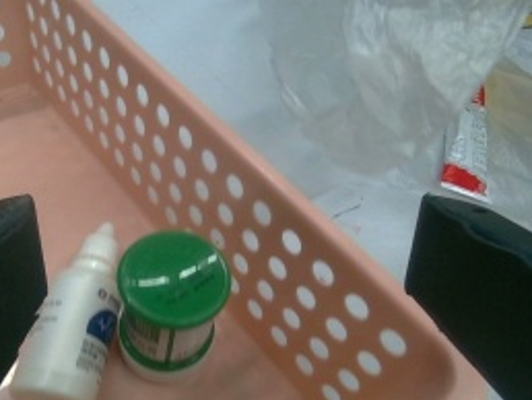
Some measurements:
Prompt: How far is the green lid from where the picture was taken? A rough figure will do.
Response: 0.15 m or so.

Prompt: How far is the small white dropper bottle from where the picture was taken? A rough figure will do.
Response: 0.16 m or so.

Prompt: What's the spatial distance between the green lid located at [172, 300] and the small white dropper bottle located at [69, 328]? A rough figure will do.
Response: Straight line: 0.04 m.

Prompt: 0.02 m of clearance, enough for the green lid?
Response: No.

